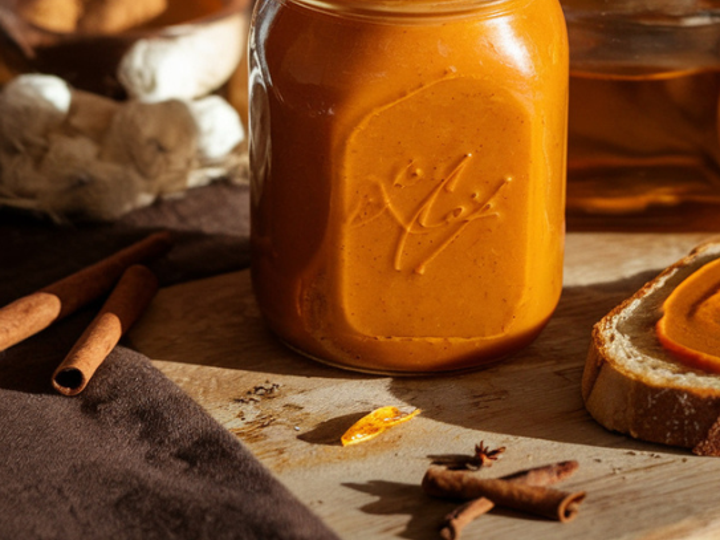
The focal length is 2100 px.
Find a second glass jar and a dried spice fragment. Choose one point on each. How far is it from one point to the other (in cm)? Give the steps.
Second glass jar: pixel (653, 69), depth: about 62.2 cm
Dried spice fragment: pixel (377, 423), depth: about 53.8 cm
Gap across the image: about 12.0 cm
Depth gap = 62.2 - 53.8 = 8.4 cm
Distance = sqrt(gap across the image^2 + depth gap^2) = sqrt(12.0^2 + 8.4^2) = 14.6 cm
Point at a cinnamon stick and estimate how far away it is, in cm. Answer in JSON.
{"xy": [503, 492], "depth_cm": 50.7}
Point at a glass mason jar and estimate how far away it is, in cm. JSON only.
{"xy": [406, 124], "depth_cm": 53.2}
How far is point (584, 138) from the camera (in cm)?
63.0
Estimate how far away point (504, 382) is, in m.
0.56
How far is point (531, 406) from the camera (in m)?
0.55
